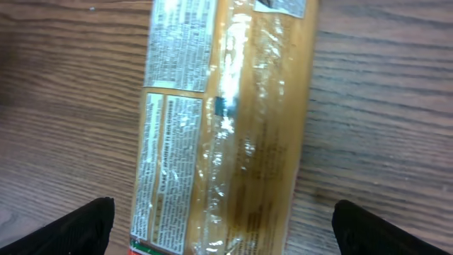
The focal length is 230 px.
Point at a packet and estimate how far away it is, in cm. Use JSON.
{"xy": [233, 121], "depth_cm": 10.0}
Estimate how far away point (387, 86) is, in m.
0.113
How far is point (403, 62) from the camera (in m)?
0.111
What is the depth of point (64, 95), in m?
0.164
